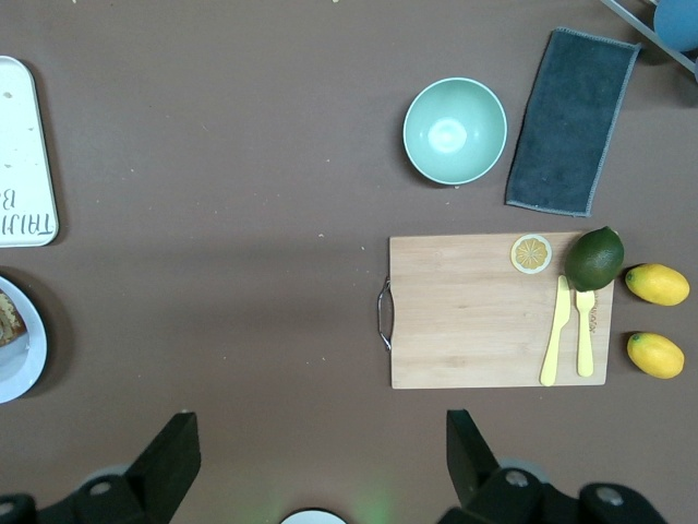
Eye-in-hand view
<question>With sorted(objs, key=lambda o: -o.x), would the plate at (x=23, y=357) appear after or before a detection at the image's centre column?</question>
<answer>after</answer>
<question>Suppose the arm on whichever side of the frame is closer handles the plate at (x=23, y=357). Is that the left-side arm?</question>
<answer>yes</answer>
